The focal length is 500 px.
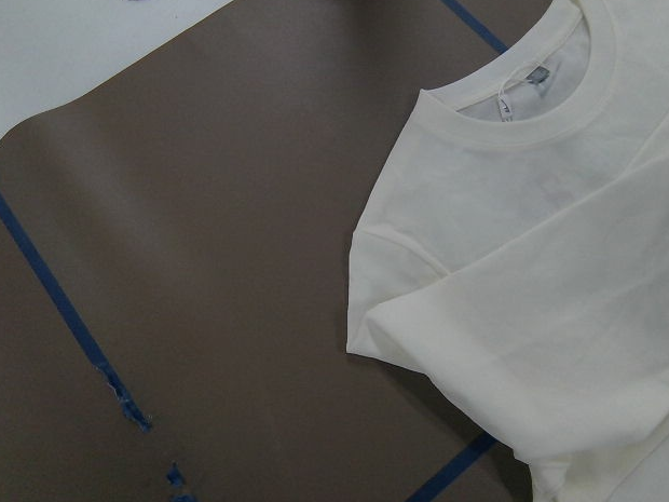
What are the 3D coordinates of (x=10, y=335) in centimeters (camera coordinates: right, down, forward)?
(-23.2, 6.0, 35.7)

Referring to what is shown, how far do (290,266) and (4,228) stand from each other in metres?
0.22

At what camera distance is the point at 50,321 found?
0.36 meters

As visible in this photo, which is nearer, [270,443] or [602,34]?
[270,443]

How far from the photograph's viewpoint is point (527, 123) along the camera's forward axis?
15.60 inches

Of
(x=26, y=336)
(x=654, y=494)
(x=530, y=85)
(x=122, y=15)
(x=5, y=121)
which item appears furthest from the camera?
(x=122, y=15)

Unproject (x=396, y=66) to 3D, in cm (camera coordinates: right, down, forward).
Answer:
(5.1, -15.3, 41.7)

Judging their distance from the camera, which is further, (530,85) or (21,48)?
(21,48)

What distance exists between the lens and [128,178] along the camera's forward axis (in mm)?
392

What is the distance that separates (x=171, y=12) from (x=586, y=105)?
44.8 cm

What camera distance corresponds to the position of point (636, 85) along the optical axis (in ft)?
1.33

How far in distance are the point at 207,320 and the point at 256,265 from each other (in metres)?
0.05

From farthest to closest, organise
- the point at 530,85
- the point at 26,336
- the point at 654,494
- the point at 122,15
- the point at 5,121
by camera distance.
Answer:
the point at 122,15 → the point at 5,121 → the point at 530,85 → the point at 26,336 → the point at 654,494

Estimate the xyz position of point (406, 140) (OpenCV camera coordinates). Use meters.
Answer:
(0.056, -0.086, 0.395)

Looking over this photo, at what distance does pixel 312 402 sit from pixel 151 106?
0.881 feet

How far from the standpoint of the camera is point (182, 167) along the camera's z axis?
0.39 m

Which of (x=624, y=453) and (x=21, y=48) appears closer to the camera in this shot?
(x=624, y=453)

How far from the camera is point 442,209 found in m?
0.38

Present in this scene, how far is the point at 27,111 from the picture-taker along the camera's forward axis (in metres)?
0.53

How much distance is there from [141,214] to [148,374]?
0.12 m

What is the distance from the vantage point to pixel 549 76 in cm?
40.9

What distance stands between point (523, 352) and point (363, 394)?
0.11 meters

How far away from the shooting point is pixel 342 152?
0.40 m
